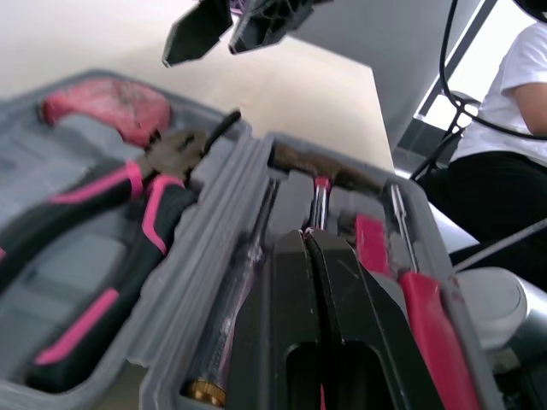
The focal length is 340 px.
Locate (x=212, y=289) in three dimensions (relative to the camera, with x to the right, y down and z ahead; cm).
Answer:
(-2.4, 3.1, 12.8)

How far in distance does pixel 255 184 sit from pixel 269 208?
20mm

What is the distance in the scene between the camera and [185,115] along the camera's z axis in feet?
0.752

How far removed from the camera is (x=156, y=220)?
14.3 cm

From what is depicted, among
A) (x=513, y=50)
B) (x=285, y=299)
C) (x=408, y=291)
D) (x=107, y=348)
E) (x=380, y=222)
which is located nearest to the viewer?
(x=285, y=299)

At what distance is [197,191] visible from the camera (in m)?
0.175

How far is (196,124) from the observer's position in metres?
0.230

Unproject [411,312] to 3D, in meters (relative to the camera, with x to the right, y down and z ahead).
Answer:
(0.059, 0.045, 0.145)

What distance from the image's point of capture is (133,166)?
16.3 cm

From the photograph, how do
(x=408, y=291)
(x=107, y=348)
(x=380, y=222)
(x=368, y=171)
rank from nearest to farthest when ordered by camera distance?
(x=107, y=348) < (x=408, y=291) < (x=380, y=222) < (x=368, y=171)

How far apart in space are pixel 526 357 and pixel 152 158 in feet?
1.110

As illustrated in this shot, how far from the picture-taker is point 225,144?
215mm

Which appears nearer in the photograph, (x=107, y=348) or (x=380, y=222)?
(x=107, y=348)

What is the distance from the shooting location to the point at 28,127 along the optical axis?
17.5 cm

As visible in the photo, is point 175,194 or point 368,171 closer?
point 175,194

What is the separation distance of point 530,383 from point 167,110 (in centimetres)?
36.1

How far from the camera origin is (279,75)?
41.1 cm

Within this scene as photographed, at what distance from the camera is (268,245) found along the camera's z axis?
15.7cm

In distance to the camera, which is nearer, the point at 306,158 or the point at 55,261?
the point at 55,261

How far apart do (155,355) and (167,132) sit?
0.485 feet

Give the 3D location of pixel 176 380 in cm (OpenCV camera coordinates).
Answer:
(-3.0, 5.2, 10.1)

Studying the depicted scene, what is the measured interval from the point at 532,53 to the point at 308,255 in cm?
110.9

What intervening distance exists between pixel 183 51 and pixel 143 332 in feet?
0.634
